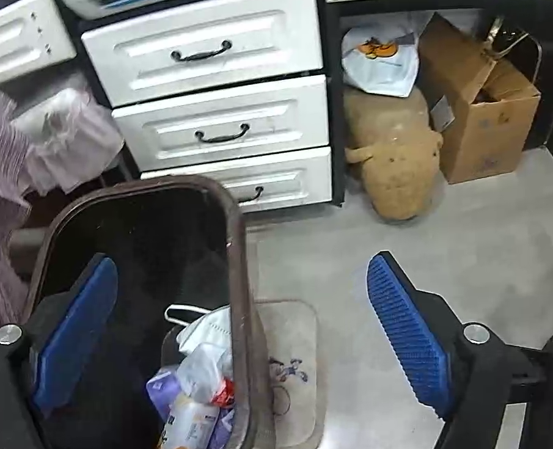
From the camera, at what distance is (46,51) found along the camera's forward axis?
22.15 inches

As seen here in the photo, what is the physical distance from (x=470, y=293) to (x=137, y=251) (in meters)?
0.726

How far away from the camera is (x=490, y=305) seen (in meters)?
0.763

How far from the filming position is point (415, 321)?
0.285ft

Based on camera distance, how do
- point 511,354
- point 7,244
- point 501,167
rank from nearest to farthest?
point 511,354 → point 7,244 → point 501,167

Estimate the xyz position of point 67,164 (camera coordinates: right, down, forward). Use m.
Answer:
(-0.464, -0.120, 0.738)

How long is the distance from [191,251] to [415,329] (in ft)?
1.291

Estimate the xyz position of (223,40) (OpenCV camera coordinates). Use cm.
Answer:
(-9.0, -32.2, 60.0)

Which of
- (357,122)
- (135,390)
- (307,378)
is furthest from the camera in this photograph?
(357,122)

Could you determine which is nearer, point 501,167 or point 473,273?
point 473,273

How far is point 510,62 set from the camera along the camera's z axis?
0.838 metres

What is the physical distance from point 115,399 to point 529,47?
45.63 inches

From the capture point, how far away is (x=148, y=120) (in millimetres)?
710

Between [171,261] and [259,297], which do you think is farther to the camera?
[259,297]

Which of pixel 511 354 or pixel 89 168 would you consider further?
pixel 89 168

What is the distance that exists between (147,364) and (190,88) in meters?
0.501

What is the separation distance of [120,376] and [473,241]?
32.92 inches

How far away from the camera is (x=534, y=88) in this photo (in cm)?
77.0

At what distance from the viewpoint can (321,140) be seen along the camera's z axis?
784 mm

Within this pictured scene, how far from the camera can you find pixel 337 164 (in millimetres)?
848

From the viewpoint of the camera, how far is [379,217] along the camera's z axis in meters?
0.955

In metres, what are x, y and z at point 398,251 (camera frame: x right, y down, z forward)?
(0.297, 0.074, 0.890)

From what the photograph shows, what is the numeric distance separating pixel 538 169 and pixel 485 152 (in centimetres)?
26.6
